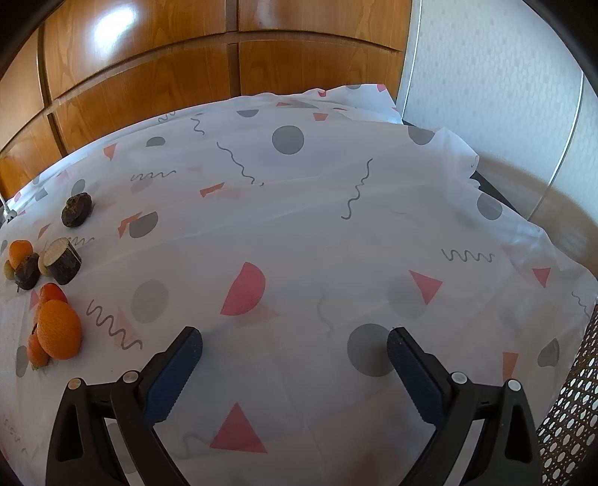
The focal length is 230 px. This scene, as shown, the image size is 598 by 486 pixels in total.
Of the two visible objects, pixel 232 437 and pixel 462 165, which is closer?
pixel 232 437

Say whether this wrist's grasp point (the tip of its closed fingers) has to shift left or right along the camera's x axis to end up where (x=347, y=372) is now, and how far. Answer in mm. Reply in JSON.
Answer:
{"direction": "right", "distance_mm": 26}

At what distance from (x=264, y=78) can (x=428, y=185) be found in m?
0.347

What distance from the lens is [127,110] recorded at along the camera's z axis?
0.267 m

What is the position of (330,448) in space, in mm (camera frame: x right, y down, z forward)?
(17, 86, 79)

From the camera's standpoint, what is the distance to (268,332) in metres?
0.116

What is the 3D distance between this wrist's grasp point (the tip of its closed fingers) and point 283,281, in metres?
0.026

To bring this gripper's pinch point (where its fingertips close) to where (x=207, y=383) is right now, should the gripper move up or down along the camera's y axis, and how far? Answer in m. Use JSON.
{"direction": "down", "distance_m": 0.024}

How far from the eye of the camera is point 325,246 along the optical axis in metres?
0.154

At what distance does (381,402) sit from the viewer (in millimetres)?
93

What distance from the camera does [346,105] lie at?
31.6 cm

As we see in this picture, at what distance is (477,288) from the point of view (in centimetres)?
13.5

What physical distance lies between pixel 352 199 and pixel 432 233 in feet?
0.249

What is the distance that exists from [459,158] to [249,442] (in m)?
0.287

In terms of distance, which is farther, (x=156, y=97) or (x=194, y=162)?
(x=156, y=97)

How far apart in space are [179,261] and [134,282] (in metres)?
0.037

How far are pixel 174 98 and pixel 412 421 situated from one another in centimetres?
50.6

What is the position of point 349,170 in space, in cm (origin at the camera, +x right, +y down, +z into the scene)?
(5.3, -8.6, 20.4)

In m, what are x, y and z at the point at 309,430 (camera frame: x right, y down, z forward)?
(0.007, 0.078, 0.085)

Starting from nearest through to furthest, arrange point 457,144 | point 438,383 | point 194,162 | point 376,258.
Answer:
1. point 438,383
2. point 376,258
3. point 457,144
4. point 194,162

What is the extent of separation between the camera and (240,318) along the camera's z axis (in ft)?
0.394

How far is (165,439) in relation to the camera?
0.241 feet

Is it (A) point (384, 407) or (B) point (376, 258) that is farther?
(B) point (376, 258)

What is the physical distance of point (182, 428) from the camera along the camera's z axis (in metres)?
0.079

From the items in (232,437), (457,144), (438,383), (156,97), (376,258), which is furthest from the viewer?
(156,97)

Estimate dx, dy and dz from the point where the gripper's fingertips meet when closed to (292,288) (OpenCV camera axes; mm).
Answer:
(-2, -20, 4)

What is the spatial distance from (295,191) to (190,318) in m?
0.131
